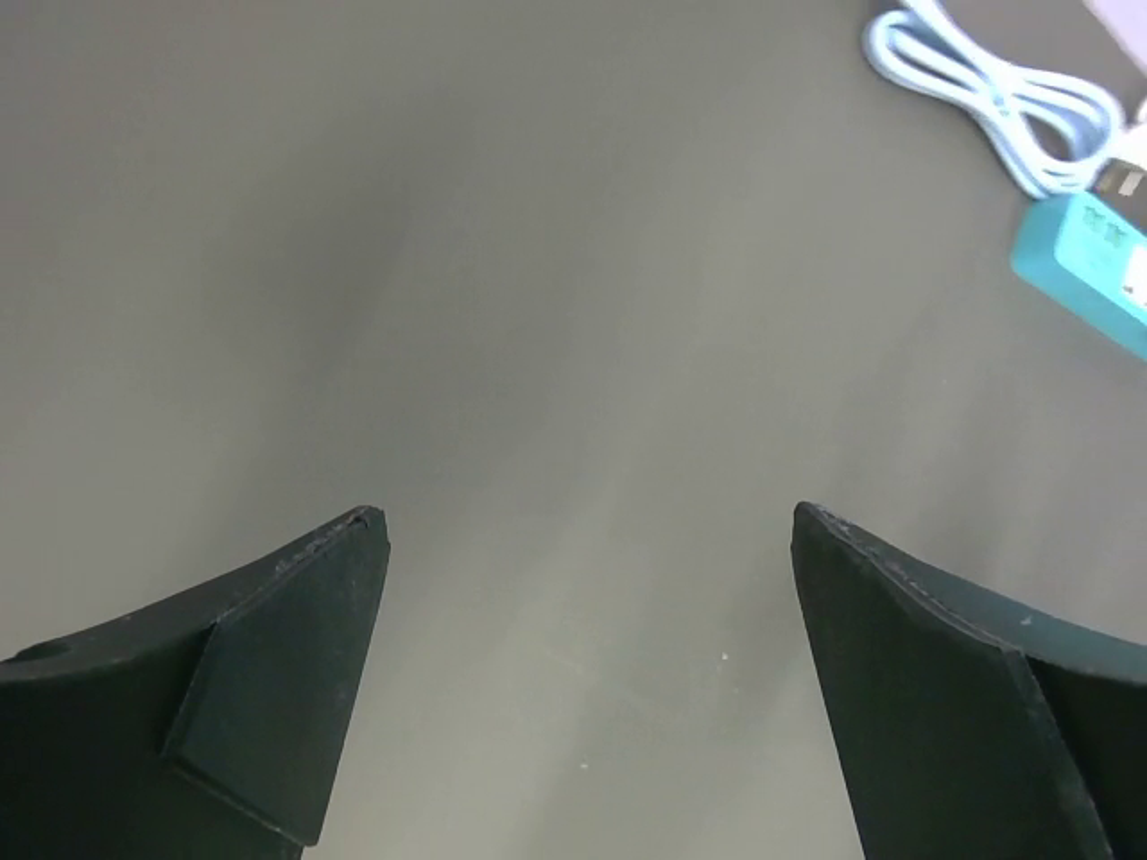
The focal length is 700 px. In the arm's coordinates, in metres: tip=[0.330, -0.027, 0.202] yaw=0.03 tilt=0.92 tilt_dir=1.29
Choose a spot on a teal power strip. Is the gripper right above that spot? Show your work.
Teal power strip: pixel (1078, 251)
Where the gripper would land: (444, 469)
Error right in the image ≈ 0.366 m
Error up in the image ≈ 0.121 m
Image right, in the arm's axes = (cos(yaw), sin(yaw)) = (cos(0.03), sin(0.03)) = (1.000, 0.030)
Image up, in the arm's axes = (-sin(yaw), cos(yaw)) = (-0.030, 1.000)
Move = error right · image right + error up · image up = 0.366 · (1.000, 0.030) + 0.121 · (-0.030, 1.000) = (0.362, 0.132) m
New position = tip + move = (0.330, -0.027) + (0.362, 0.132) = (0.692, 0.105) m
Length of the move = √(0.362² + 0.132²) = 0.385 m
Lined up (within 0.02 m)? 0.385 ≥ 0.02, so no
